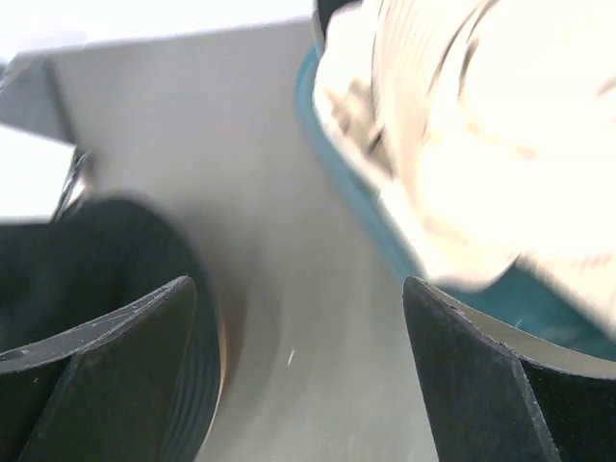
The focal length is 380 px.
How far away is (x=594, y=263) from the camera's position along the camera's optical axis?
0.252 meters

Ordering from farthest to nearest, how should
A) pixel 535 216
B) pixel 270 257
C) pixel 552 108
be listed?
pixel 270 257
pixel 535 216
pixel 552 108

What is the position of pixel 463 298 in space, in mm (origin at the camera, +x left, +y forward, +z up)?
(-121, 292, -50)

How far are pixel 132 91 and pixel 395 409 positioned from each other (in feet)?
1.696

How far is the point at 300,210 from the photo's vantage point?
1.296 ft

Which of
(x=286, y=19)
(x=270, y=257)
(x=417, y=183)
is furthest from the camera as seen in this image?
(x=286, y=19)

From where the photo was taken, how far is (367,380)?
1.084 ft

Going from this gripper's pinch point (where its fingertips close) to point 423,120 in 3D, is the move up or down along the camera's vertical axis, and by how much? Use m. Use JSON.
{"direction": "up", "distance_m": 0.108}

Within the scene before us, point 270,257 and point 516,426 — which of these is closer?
point 516,426

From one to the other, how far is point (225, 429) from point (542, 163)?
1.153ft

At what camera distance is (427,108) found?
0.943ft

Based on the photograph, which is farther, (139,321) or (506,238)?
(506,238)

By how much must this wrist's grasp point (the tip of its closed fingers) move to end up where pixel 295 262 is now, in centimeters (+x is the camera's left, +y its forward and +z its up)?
(0.8, 23.2, -0.8)

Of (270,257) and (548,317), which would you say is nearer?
(548,317)

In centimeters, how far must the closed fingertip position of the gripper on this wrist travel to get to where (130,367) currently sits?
7.0

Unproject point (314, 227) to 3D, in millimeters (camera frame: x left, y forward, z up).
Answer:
(-6, 385, 7)

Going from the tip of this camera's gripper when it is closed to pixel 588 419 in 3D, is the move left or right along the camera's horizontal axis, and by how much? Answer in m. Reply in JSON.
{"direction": "right", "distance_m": 0.045}

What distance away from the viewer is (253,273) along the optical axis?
39.2 centimetres

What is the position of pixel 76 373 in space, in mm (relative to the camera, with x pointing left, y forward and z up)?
(44, 71, -27)

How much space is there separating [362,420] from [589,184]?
25.0 centimetres

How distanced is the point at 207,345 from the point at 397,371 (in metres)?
0.162

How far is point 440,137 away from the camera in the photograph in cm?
30.6

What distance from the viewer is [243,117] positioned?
451mm

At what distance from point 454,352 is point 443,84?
23.6 centimetres

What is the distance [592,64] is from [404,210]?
145 millimetres

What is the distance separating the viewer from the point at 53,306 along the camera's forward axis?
0.758 feet

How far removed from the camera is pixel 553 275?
277 millimetres
